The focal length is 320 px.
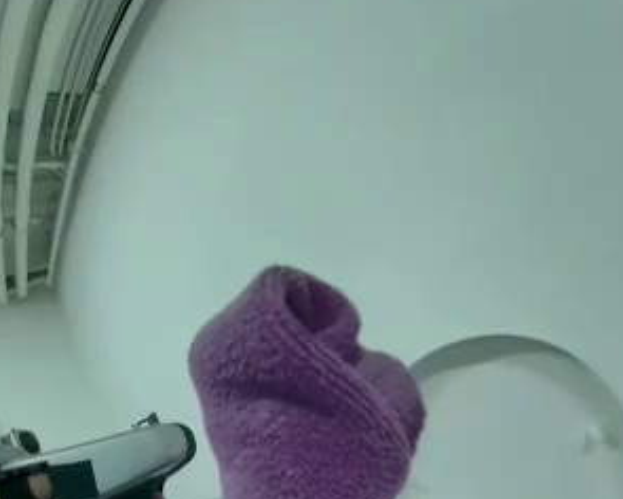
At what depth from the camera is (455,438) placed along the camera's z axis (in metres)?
0.36

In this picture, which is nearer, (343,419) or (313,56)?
(343,419)

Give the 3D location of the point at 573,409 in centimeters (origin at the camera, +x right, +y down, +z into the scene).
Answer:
(31.0, 16.1, 28.3)

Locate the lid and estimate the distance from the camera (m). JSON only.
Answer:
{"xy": [567, 447], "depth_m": 0.280}

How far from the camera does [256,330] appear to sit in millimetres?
70

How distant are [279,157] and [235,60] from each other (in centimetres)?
34.6

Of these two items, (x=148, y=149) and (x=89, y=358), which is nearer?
(x=148, y=149)

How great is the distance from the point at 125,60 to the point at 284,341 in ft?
5.48

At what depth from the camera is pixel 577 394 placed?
0.28 m

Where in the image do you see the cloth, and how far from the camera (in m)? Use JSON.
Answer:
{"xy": [303, 426], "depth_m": 0.067}

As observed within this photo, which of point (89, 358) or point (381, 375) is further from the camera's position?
point (89, 358)

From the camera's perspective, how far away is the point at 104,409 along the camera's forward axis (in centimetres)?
190.5

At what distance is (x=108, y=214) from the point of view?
141.9 cm

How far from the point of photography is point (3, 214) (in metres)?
1.51

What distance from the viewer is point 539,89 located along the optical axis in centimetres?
49.5

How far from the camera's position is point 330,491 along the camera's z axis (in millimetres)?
62

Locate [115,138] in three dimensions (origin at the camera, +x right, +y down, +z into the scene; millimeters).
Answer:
(-860, -542, 1324)

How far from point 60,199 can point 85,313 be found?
753 mm

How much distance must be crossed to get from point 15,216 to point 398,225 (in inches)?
82.49
